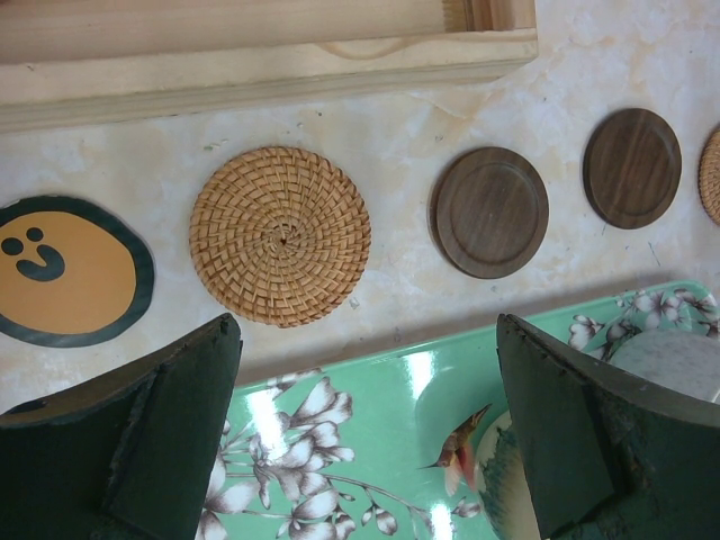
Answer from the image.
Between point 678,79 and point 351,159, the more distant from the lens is point 678,79.
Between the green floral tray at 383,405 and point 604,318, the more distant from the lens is point 604,318.
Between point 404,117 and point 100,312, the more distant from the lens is point 404,117.
